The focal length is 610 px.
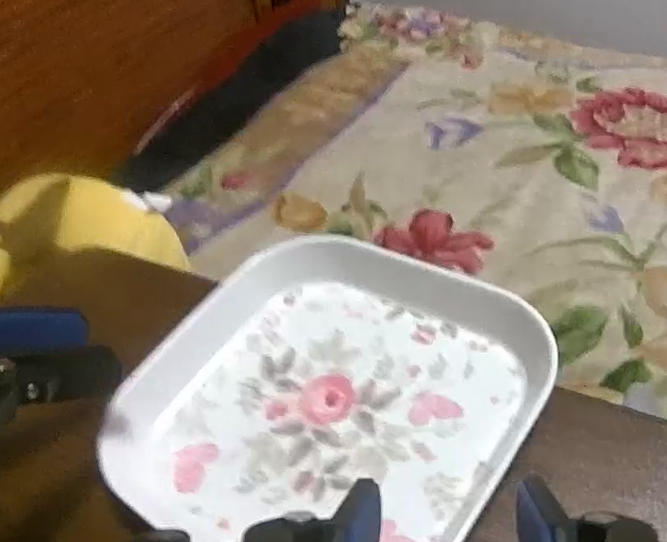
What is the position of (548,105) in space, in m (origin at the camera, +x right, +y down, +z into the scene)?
(0.336, -0.277, 0.927)

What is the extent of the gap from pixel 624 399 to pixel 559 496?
1.221 ft

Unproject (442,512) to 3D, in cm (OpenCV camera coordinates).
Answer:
(3.5, 8.0, 19.0)

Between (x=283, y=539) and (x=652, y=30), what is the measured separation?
1.940 metres

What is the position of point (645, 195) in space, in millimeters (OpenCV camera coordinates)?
(392, -107, 708)

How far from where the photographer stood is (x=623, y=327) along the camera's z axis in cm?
56.2

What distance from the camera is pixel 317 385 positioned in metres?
0.240

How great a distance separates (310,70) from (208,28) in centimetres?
20.4

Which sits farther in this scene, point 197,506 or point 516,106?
point 516,106

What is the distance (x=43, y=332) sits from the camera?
211 millimetres

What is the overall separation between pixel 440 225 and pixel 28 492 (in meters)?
0.588

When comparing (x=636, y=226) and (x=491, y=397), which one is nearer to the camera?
(x=491, y=397)

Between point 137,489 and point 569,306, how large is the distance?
501 mm

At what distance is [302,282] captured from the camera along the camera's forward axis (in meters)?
0.282

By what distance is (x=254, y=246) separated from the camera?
2.455 feet

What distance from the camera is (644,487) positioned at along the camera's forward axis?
180 millimetres

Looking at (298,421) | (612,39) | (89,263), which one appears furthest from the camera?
(612,39)

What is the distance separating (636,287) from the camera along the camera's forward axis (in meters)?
0.595

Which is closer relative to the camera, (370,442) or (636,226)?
(370,442)

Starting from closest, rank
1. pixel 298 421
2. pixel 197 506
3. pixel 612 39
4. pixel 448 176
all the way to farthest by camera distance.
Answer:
pixel 197 506 → pixel 298 421 → pixel 448 176 → pixel 612 39

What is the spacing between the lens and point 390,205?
0.774 metres

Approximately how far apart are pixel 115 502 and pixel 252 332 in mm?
94

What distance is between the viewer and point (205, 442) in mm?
231
